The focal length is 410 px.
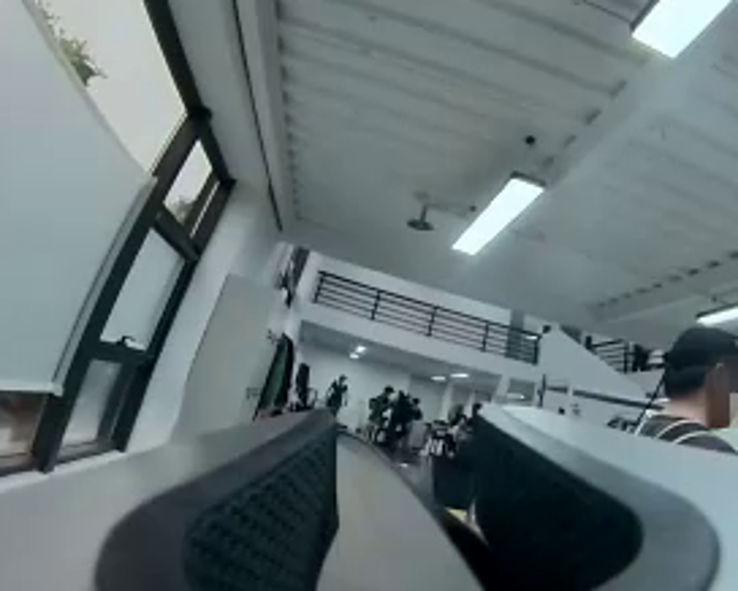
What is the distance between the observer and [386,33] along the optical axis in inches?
67.82

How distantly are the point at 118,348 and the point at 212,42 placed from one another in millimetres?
1851

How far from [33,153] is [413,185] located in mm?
2471

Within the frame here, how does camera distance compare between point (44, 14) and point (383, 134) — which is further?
point (383, 134)

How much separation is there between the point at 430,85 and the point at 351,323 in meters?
3.107

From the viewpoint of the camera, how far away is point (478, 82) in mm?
1859

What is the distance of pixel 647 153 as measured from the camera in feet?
6.359

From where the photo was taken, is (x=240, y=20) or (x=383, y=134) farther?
(x=383, y=134)

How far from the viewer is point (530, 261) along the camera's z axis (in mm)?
3768

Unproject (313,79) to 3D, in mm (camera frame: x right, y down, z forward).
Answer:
(-351, -1273, 2210)

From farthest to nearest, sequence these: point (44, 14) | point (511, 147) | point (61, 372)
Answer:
point (511, 147) → point (61, 372) → point (44, 14)

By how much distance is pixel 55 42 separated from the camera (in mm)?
1080

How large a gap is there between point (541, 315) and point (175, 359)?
3.503 meters

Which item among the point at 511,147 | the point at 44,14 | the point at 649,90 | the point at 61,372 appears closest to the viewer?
the point at 44,14

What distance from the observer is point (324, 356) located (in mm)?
5119

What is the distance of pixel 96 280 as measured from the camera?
1967mm

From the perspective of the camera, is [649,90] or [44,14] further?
[649,90]

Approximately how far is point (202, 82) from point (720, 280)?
13.636 ft

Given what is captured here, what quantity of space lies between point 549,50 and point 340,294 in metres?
3.603

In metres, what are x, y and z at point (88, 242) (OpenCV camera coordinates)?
(-1.371, -0.209, 1.799)

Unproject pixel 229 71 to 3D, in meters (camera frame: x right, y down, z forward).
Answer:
(-0.762, -1.154, 1.903)

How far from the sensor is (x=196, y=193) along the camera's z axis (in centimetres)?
298.2

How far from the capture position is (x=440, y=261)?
4244 millimetres
